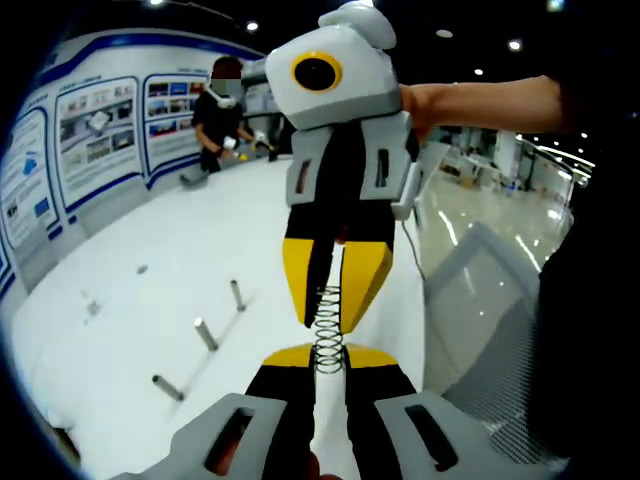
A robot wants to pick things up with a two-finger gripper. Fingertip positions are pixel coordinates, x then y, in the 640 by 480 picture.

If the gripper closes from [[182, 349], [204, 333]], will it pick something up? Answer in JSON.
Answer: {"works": false, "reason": "finger_hits_object"}

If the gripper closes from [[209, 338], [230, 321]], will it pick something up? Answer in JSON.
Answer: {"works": false, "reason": "finger_hits_object"}

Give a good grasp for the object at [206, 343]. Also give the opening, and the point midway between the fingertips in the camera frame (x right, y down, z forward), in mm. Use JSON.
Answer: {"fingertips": [[195, 342], [217, 329]], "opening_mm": 37, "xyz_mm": [-153, 120, 230]}

